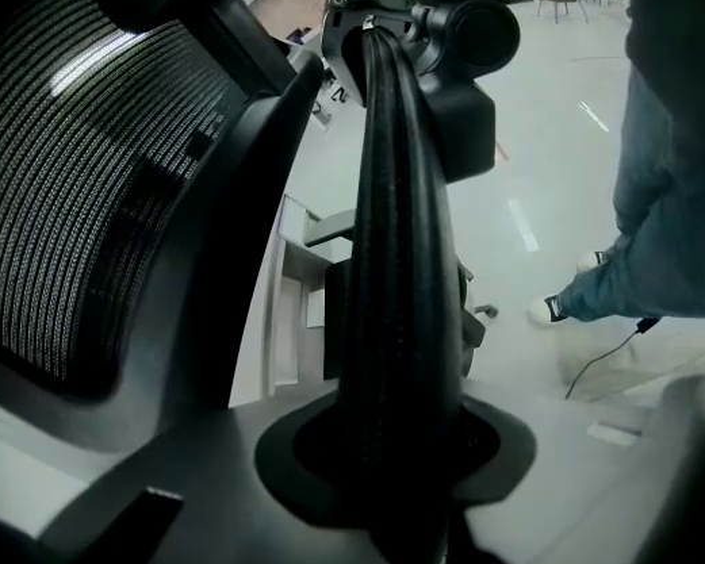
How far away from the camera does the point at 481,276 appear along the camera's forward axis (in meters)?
0.91

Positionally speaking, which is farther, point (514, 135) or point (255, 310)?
point (514, 135)

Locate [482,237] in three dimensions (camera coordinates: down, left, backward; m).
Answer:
(-0.242, -0.699, -0.954)

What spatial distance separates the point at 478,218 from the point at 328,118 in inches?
106.34

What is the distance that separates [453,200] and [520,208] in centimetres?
40.0

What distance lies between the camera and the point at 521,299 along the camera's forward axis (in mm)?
758

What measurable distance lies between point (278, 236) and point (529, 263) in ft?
3.82

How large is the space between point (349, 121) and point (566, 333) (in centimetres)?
294.6

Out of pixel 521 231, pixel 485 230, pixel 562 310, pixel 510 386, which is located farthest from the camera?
pixel 485 230

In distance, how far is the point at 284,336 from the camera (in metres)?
1.06

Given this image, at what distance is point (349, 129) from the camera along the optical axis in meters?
2.10

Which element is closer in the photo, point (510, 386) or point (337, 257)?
point (510, 386)

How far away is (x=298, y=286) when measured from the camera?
3.926ft

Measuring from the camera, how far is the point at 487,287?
34.49 inches

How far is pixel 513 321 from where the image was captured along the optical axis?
758mm

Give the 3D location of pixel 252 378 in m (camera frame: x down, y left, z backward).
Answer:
(0.318, 0.338, -0.631)

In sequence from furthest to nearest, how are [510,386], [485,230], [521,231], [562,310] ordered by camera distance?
[485,230] → [521,231] → [510,386] → [562,310]

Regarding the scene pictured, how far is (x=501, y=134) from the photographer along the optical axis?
39.21 inches

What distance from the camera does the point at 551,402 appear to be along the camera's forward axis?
54.3 centimetres

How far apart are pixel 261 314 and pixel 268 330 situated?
0.06 m

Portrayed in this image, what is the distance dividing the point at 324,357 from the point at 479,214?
1155 millimetres

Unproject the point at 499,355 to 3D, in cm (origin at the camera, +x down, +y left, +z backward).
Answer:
(34.3, -65.5, -75.6)

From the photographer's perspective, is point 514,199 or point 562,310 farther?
point 514,199
